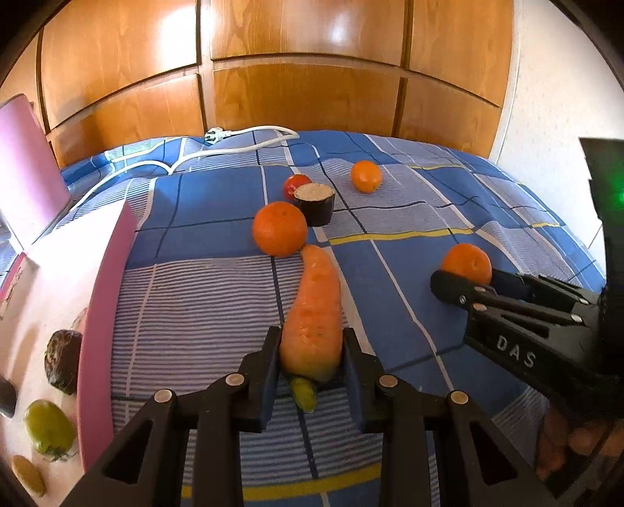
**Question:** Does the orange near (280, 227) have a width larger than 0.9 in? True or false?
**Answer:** true

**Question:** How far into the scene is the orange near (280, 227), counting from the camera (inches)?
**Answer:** 6.2 in

